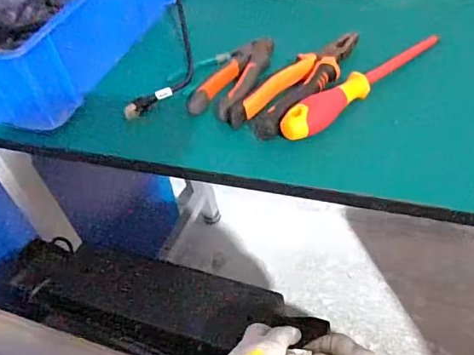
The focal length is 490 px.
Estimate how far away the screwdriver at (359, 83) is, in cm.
51.4
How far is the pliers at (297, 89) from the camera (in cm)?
52.8
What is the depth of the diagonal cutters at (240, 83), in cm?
54.3
